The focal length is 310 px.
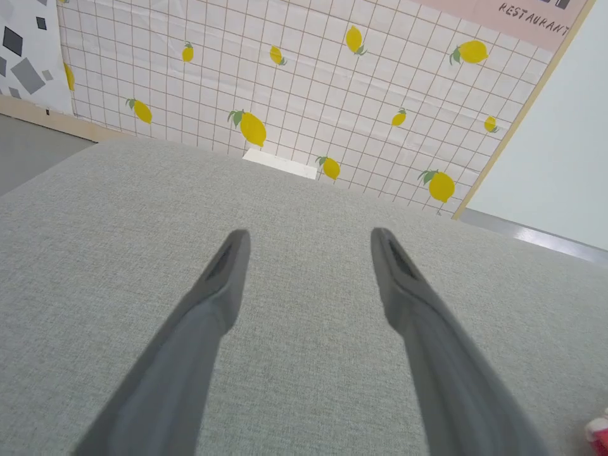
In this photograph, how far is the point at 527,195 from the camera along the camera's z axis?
1.107 meters

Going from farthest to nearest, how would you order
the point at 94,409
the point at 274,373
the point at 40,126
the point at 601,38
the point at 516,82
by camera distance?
the point at 40,126 > the point at 601,38 > the point at 516,82 > the point at 274,373 > the point at 94,409

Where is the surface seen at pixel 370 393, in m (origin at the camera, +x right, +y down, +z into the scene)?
(0.042, 0.106, 0.202)

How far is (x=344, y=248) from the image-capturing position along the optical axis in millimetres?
310

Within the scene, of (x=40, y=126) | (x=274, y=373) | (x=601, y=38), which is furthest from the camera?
(x=40, y=126)

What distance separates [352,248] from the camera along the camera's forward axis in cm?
31.2

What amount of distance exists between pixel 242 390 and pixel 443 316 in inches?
5.98

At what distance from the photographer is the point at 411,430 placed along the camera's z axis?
191 mm

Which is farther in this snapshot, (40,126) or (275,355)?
(40,126)

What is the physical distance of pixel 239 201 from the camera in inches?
13.03

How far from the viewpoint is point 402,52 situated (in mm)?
737

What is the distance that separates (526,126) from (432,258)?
36.33 inches

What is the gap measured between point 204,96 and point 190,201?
660mm

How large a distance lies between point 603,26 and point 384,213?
970 millimetres

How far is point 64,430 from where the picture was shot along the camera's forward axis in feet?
0.492

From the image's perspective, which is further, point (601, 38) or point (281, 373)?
point (601, 38)

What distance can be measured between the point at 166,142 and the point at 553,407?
49.5 cm

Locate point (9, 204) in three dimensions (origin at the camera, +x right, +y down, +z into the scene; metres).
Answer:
(-0.270, -0.022, 0.268)

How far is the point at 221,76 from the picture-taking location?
81.2cm

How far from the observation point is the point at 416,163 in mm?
894

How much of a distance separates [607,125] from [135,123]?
1.470 meters

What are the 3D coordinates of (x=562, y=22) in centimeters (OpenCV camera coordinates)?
(58.5, -46.5, 66.3)

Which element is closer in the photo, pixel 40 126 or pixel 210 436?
pixel 210 436
